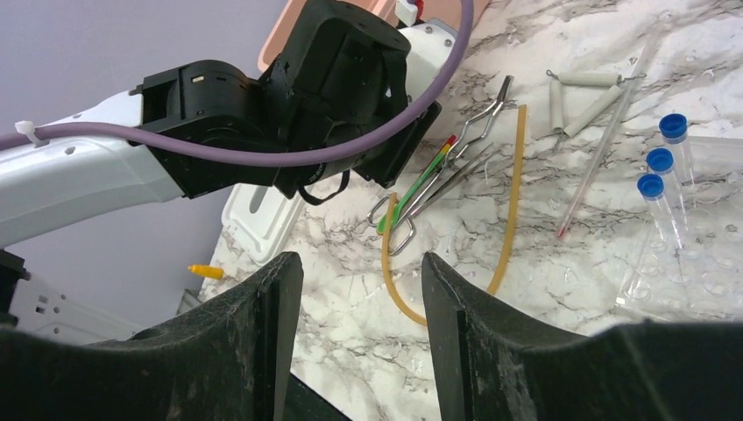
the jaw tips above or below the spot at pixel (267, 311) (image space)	Above.
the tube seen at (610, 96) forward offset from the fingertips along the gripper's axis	211 mm.
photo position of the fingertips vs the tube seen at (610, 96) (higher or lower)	Lower.
